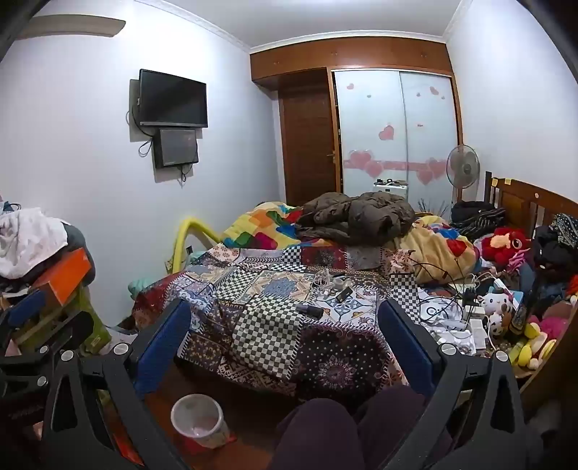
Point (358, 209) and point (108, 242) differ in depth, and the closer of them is point (358, 209).
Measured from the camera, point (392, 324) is 0.095 m away.
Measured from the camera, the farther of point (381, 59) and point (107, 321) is point (381, 59).
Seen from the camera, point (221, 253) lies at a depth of 1.158 m.
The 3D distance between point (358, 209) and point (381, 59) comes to 2.261 m.
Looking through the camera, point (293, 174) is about 3.269 m away.
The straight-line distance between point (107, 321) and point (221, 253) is 0.898 m.
